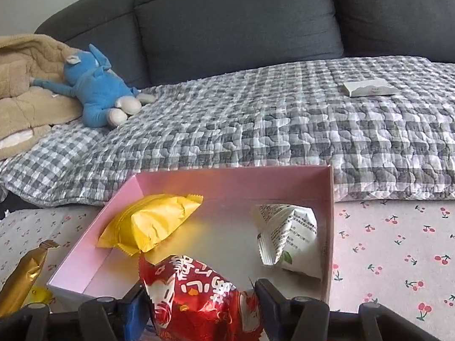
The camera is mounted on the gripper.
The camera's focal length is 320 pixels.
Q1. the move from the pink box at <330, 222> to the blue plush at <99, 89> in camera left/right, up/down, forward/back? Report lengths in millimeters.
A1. 373 mm left, then 324 mm up, then 475 mm forward.

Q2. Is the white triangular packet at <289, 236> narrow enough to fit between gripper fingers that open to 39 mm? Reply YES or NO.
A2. NO.

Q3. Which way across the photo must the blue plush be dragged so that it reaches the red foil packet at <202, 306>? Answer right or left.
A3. Right.

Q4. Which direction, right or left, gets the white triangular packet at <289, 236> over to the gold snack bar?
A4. Left.

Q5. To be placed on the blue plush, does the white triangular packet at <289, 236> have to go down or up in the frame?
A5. Up.

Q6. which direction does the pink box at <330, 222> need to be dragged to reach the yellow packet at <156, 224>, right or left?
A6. Left.

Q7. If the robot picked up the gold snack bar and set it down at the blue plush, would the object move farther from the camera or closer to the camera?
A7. Farther.

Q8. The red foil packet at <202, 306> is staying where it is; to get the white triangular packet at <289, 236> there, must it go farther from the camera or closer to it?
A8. Closer.

